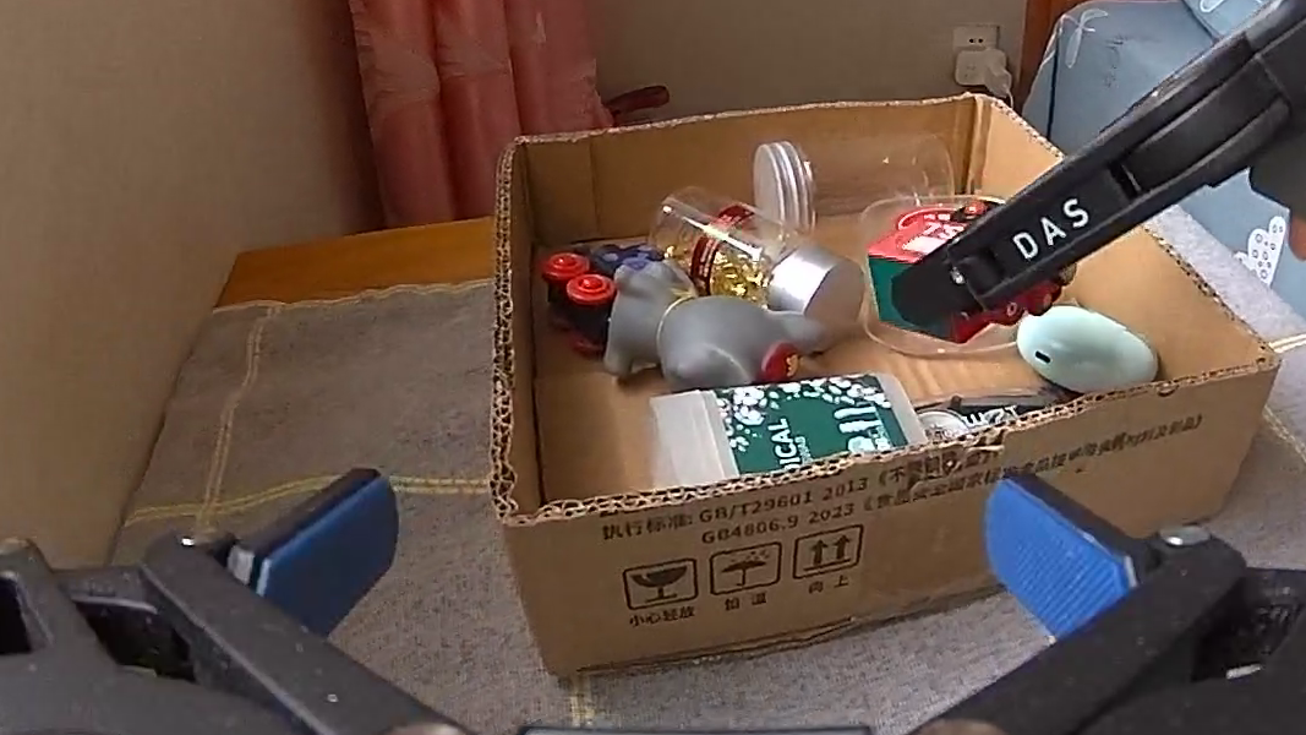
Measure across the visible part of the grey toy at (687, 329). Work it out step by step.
Actual size ≈ 7.4 cm
Endpoints: (611, 312), (801, 356)
Size in the image = √((801 − 611)² + (356 − 312)²) = 195 px
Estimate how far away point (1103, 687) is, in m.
0.07
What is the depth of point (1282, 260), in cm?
80.7
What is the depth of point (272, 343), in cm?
40.9
